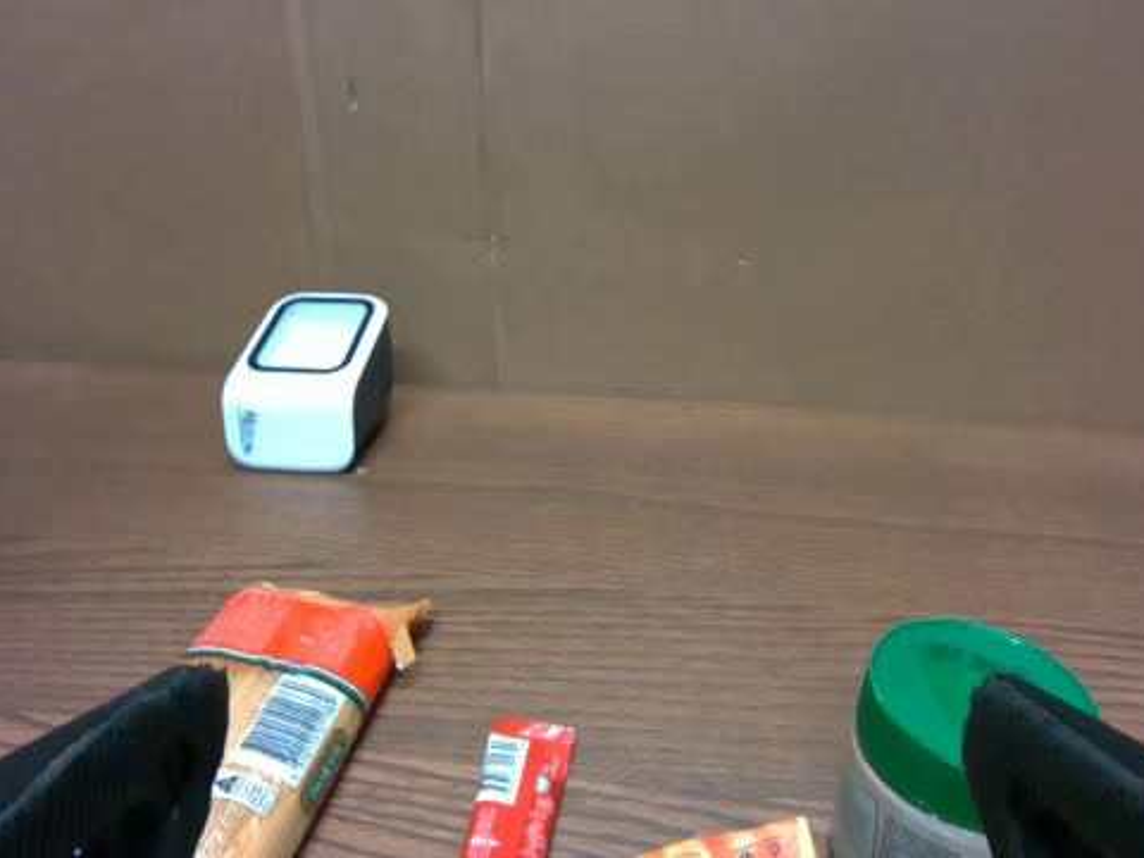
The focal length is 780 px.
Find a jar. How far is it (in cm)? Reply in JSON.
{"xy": [904, 813], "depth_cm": 22.4}
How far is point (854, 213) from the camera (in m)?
0.546
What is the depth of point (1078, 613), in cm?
39.0
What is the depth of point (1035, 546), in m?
0.441
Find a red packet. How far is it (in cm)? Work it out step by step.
Location: (527, 754)
Edges: (483, 784), (559, 802)
Apparent span = √((559 - 483)² + (802 - 784)²) = 78 px
True span ≈ 2.9 cm
Distance = focal length · true span / apparent span = 780 · 2.9 / 78 = 29.0 cm
